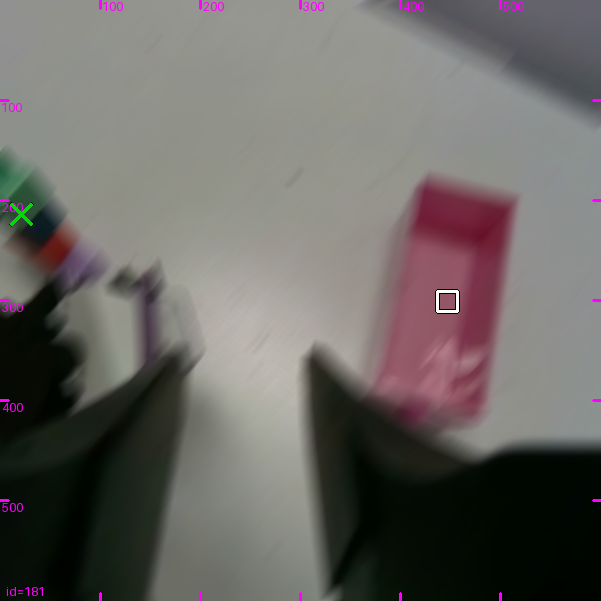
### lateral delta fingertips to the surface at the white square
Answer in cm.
right 15.8 cm

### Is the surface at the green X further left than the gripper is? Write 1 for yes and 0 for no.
1

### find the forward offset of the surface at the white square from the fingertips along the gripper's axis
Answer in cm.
18.5 cm

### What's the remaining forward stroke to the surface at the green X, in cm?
16.1 cm

